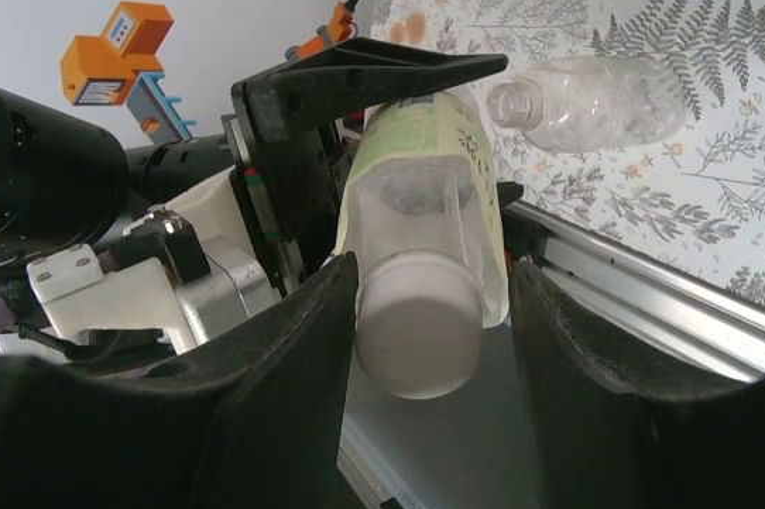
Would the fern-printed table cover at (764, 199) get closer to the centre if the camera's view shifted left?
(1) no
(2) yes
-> 1
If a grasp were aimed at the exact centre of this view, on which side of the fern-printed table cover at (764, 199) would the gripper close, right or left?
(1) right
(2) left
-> 2
